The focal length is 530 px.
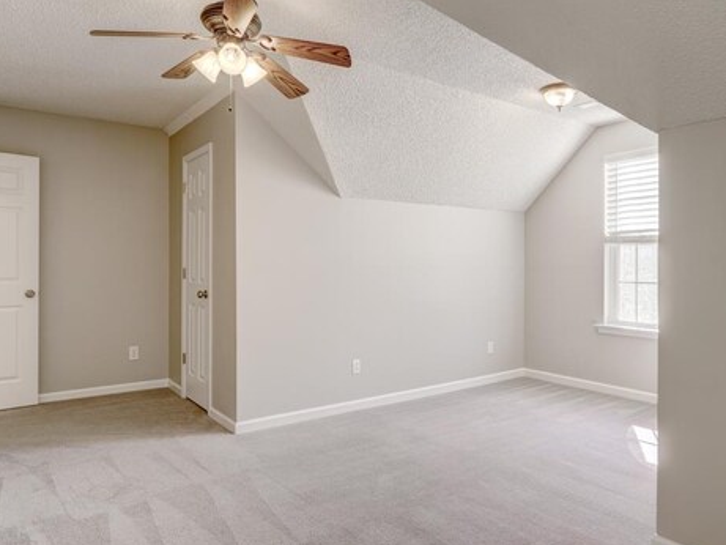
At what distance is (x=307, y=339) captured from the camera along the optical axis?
4.14 m

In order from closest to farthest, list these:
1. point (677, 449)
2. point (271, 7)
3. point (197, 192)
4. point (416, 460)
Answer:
1. point (677, 449)
2. point (271, 7)
3. point (416, 460)
4. point (197, 192)

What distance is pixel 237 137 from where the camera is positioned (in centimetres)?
384

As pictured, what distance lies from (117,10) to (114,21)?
0.16 metres

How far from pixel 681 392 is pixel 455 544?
44.6 inches

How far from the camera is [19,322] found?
461 centimetres

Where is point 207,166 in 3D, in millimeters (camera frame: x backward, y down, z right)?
(-4379, -860, -1251)

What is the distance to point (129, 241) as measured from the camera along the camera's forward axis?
17.0 feet

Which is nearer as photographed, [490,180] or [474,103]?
[474,103]

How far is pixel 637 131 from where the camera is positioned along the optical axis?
446cm

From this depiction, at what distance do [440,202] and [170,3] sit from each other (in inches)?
112

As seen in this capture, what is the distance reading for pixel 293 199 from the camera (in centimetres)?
408

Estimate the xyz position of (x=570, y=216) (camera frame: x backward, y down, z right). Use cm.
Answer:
(-509, -55, 205)

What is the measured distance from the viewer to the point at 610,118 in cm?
454

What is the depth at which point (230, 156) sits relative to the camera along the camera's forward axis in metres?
3.93

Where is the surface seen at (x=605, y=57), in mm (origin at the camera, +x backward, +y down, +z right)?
(-1802, -752, 850)

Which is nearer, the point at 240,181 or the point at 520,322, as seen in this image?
the point at 240,181

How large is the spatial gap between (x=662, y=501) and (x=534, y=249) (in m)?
3.61

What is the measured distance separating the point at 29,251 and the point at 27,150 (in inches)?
34.1

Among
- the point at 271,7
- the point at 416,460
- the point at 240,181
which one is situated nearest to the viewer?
the point at 271,7

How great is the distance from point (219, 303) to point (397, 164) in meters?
1.74

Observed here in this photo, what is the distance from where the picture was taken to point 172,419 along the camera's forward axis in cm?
418

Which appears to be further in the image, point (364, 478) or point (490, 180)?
point (490, 180)
